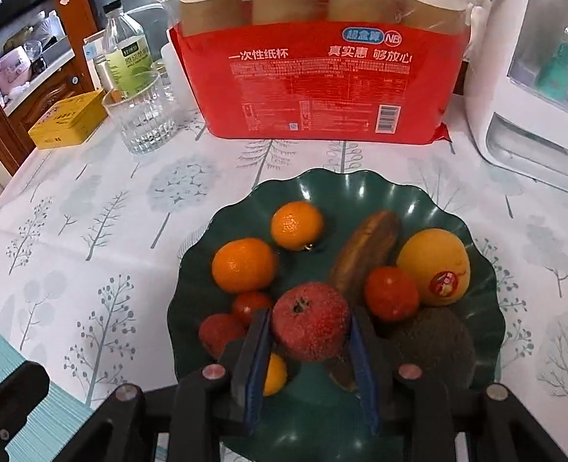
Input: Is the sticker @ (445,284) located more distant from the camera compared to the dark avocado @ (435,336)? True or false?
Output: true
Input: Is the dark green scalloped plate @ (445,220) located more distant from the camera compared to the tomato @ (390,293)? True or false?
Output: true
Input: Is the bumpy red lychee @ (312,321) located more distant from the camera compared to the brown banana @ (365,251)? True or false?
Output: false
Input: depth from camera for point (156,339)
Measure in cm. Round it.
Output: around 21 centimeters
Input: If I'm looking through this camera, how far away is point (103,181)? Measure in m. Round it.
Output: around 0.33 meters
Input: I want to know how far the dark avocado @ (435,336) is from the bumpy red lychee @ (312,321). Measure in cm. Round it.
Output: around 8 centimeters
